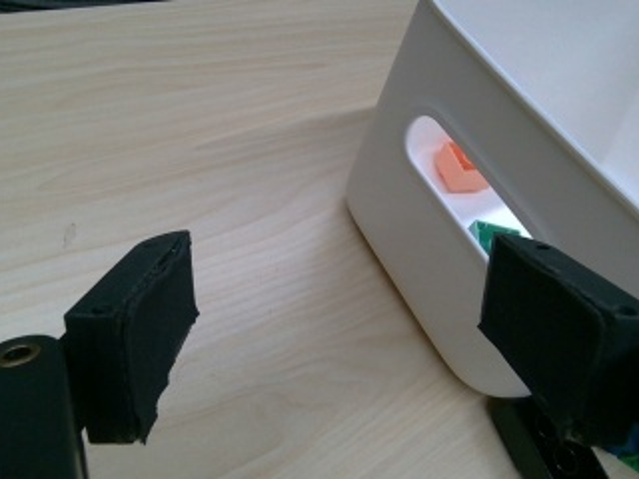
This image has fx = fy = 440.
<question>Range to the bin located at (420,260)?</question>
<answer>22.9 cm</answer>
<question>Distance of the surface at (368,46) from the lens?</question>
<answer>41.1 cm</answer>
<question>Range to the surface at (562,226)?</question>
<answer>15.1 cm</answer>
<question>Guess how far the surface at (624,280) is from the lens.</question>
<answer>14.0 cm</answer>
